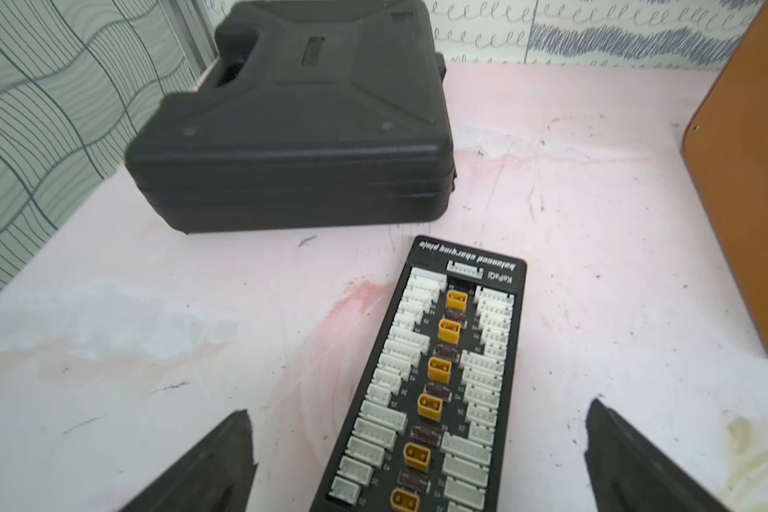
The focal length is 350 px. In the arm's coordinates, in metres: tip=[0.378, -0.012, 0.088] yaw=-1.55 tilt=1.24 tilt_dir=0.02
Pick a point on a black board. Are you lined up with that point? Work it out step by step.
Black board: at (432, 398)
Where the gripper would land if it went straight down: (423, 477)
Error right in the picture ~ 0.005 m
Error up in the picture ~ 0.026 m
Picture right, in the arm's axes = (cos(yaw), sin(yaw)) = (cos(-1.55), sin(-1.55)) = (0.021, -1.000)
Picture up, in the arm's axes = (-sin(yaw), cos(yaw)) = (1.000, 0.021)
Move = error right * picture right + error up * picture up = 0.005 * (0.021, -1.000) + 0.026 * (1.000, 0.021) = (0.026, -0.004) m
Target = tip + move = (0.378, -0.012) + (0.026, -0.004) = (0.404, -0.016) m
Length of the move = sqrt(0.026**2 + (-0.004)**2) = 0.026 m
Lined up (within 0.02 m)? 0.026 >= 0.02, so no
